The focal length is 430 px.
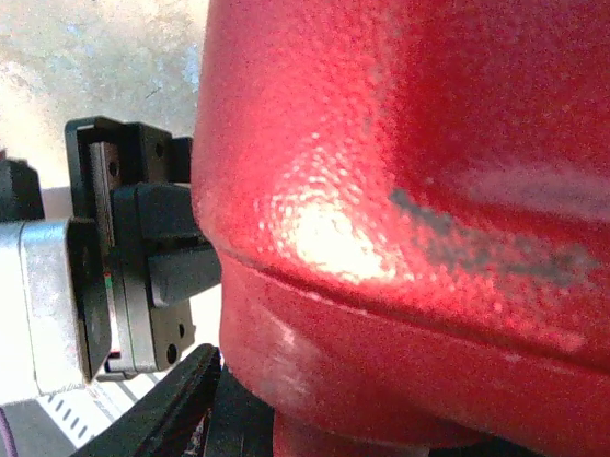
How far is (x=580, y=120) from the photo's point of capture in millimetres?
45

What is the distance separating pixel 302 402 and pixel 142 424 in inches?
1.01

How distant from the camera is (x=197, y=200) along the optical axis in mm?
65

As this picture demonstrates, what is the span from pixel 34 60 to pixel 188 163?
27.3 centimetres

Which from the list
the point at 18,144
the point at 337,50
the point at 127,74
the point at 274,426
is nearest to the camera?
the point at 337,50

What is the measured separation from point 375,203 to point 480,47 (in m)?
0.021

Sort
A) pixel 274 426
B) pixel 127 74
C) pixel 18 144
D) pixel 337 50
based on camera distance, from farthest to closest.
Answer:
pixel 18 144 → pixel 127 74 → pixel 274 426 → pixel 337 50

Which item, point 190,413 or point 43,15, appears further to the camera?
point 43,15

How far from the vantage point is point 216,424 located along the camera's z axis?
0.082 meters

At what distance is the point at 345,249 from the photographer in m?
0.051

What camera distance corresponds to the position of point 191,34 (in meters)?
0.319

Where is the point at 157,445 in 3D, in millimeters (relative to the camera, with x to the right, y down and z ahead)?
(-24, 35, 70)

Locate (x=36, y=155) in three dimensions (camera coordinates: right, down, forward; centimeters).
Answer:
(-23.8, -6.5, 38.6)

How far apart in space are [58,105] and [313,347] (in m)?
0.395

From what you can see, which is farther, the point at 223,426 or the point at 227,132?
the point at 223,426

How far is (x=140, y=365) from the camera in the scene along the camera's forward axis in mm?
160

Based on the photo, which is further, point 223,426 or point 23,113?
point 23,113

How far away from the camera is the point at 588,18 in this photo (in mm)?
44

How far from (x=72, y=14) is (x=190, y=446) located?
38.8 centimetres

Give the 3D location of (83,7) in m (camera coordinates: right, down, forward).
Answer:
(-0.181, -0.181, 0.350)

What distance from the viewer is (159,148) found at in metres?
0.196

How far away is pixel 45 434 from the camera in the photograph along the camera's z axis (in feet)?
1.408
